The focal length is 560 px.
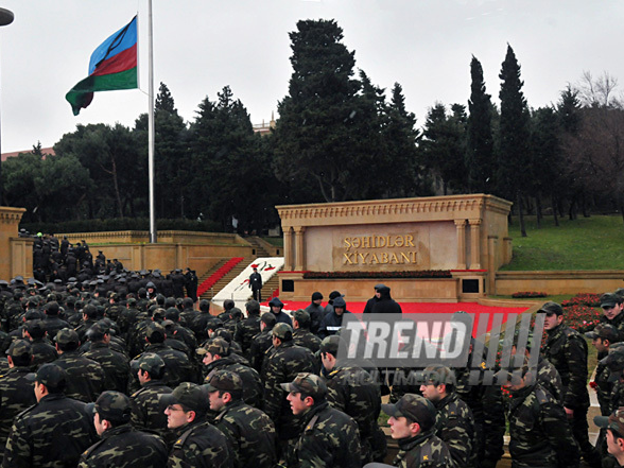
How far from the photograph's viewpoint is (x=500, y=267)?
25.5 m

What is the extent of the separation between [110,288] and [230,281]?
15.7m

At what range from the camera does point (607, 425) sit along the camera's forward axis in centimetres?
385

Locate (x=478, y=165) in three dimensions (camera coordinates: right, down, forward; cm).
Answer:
(1283, -534, 4386)

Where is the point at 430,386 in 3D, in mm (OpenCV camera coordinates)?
(955, 1234, 4570)

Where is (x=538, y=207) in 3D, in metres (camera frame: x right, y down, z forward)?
(19.11, -2.24, 47.99)

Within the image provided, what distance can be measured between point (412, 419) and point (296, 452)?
1.05 meters

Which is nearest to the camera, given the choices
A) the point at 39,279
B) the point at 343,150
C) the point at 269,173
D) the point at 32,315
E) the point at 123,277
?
the point at 32,315

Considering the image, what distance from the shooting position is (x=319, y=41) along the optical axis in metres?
43.2

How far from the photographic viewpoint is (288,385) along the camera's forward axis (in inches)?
168

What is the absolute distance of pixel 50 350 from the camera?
6252mm

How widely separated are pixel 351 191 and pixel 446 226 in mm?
17755

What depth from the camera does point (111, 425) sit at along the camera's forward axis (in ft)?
11.6

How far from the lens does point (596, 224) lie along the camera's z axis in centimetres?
4540

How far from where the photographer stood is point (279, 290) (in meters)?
28.1

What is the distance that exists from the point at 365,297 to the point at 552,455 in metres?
20.4

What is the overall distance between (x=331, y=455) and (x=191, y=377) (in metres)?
3.01

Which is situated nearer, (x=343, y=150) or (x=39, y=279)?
(x=39, y=279)

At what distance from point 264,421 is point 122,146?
46747mm

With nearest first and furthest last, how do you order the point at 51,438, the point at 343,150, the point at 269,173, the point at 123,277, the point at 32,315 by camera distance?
the point at 51,438 < the point at 32,315 < the point at 123,277 < the point at 343,150 < the point at 269,173

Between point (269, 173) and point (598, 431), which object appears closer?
point (598, 431)

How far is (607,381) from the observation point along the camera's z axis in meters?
5.92

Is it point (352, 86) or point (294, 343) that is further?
point (352, 86)
